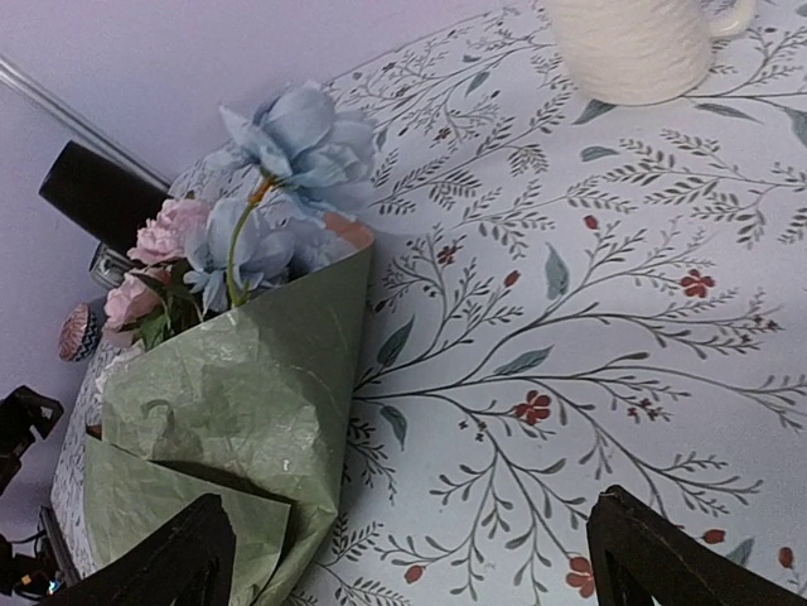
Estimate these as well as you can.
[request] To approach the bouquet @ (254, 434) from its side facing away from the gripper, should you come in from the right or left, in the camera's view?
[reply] left
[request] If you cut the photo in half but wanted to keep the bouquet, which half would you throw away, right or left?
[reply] right
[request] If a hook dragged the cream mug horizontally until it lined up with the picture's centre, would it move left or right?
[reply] left
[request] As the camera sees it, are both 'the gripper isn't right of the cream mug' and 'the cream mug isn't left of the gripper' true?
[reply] yes
